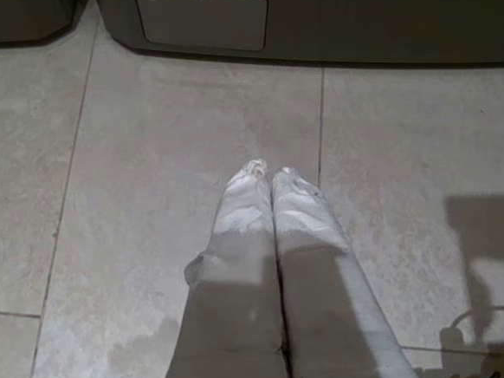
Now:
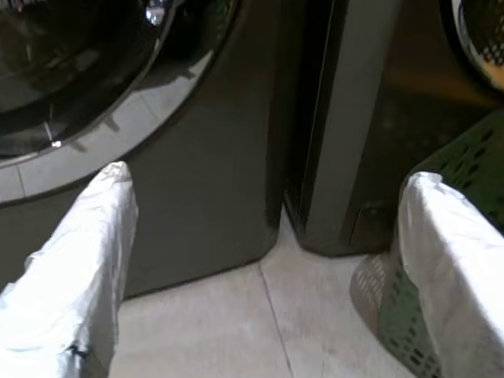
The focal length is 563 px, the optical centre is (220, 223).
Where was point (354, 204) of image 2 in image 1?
out of view
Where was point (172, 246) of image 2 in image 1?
[501, 14]
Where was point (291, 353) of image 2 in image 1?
out of view
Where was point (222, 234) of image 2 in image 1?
out of view
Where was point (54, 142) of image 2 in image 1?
out of view
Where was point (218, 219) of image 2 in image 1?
out of view
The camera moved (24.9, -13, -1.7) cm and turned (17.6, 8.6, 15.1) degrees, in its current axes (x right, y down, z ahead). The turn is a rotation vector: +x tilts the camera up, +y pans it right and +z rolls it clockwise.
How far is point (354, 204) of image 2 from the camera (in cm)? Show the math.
In image 1: out of view, so can't triangulate
Depth ≈ 80.4 cm
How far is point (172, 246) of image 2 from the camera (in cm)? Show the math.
In image 1: (501, 14)
Lens distortion: small
Corrected for the turn = (501, 14) rotated by (-17.6, -8.6, -15.1) degrees = (352, 154)
Parallax in x = 352 − 172 = 180 px
Pixels from centre = 352 − 220 = 132 px
Depth = (focal length × move right − pixels from centre × move ahead) / parallax = (563 × 24.9 − 132 × (-1.7)) / 180 = (14018.7 − (-224.4)) / 180 = 14243.1 / 180 = 79.1 cm
